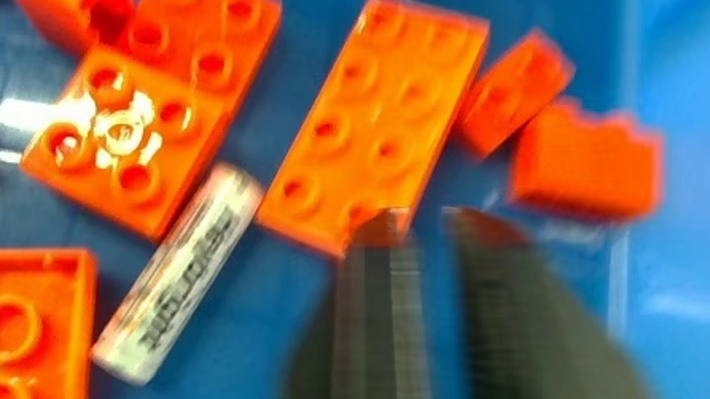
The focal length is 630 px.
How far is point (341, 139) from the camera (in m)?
0.141
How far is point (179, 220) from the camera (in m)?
0.138
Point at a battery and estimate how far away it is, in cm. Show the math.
Location: (139, 337)
Endpoints: (114, 375), (247, 175)
Size in the image = √((247 - 114)² + (375 - 175)²) = 240 px
True size ≈ 5.0 cm
Depth = focal length × true size / size in the image = 630 × 5.0 / 240 = 13.1 cm
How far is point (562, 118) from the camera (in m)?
0.148
